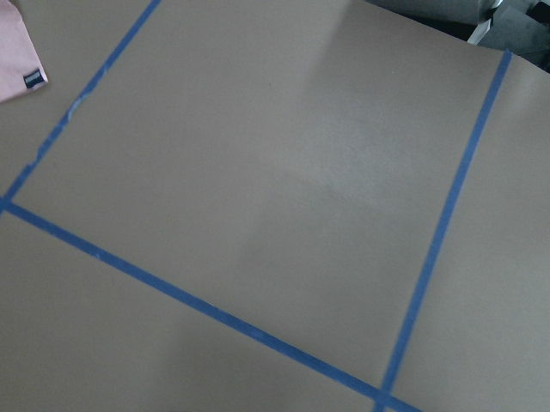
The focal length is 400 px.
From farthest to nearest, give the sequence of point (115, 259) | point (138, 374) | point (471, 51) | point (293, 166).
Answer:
point (471, 51)
point (293, 166)
point (115, 259)
point (138, 374)

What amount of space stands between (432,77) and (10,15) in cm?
49.8

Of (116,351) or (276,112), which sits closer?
(116,351)

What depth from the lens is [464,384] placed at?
352 mm

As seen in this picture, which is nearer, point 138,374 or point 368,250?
point 138,374

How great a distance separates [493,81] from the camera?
0.454m

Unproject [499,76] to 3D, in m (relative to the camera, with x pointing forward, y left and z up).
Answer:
(0.456, -0.257, 0.147)

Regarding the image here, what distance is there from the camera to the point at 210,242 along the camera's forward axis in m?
0.387

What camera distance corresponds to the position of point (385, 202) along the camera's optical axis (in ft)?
1.327

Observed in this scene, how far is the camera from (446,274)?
0.383m

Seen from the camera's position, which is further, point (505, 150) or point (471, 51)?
point (471, 51)

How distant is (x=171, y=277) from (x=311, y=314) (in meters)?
0.136

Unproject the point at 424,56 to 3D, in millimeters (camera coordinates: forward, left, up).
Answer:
(462, -172, 173)

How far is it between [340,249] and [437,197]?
0.381 feet

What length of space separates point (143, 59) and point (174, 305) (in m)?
0.278

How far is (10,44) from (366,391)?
52.9cm

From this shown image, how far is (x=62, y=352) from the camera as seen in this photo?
1.155ft

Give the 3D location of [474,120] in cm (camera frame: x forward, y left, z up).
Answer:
(43.7, -21.9, 9.3)

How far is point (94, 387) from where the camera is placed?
34.4 cm

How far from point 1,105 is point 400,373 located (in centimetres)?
48.9

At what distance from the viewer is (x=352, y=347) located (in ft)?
1.181

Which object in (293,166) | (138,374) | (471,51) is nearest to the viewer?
(138,374)

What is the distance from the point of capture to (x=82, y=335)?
0.357 meters
